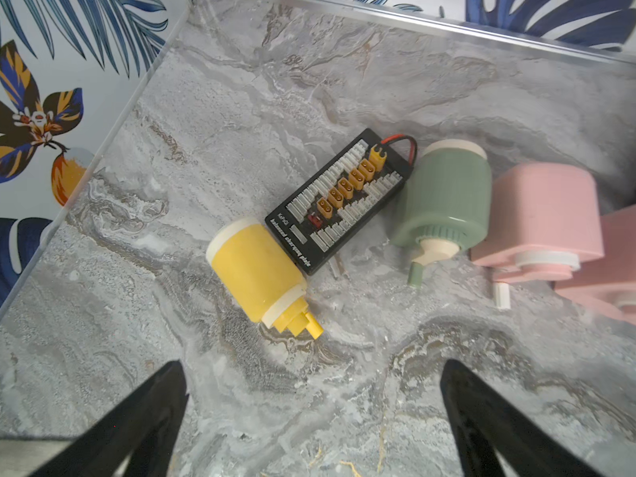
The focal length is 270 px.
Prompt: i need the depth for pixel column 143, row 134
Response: Approx. 12.3 inches.

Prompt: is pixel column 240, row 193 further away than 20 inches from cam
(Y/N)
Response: N.

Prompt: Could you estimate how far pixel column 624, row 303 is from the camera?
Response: Approx. 7.4 inches.

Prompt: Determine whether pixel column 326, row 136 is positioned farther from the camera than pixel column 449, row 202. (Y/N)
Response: Y.

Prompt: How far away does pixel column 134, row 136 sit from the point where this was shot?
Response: Approx. 12.2 inches.

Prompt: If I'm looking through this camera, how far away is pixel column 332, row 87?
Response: Approx. 12.4 inches.

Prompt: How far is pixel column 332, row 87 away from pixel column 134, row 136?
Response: Approx. 9.6 inches.

